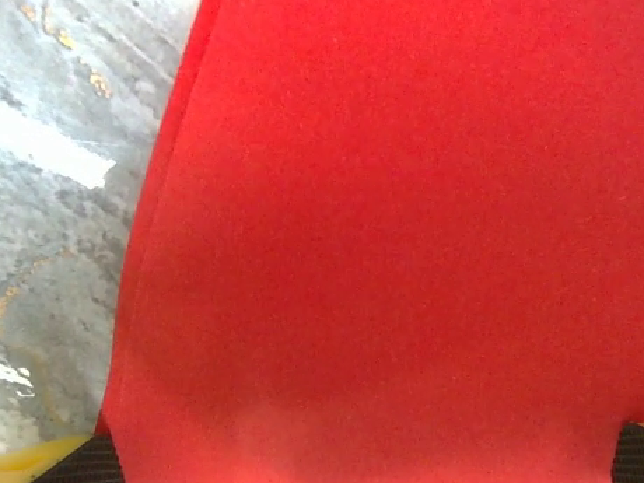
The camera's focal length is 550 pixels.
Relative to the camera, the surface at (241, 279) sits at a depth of 7.8 cm.
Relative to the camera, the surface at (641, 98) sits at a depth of 6.7 cm.
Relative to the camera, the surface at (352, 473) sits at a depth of 9.2 cm.
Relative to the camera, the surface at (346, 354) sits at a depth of 8.3 cm.
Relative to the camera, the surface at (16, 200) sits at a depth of 7.7 cm.
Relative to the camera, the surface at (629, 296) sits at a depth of 7.7 cm.
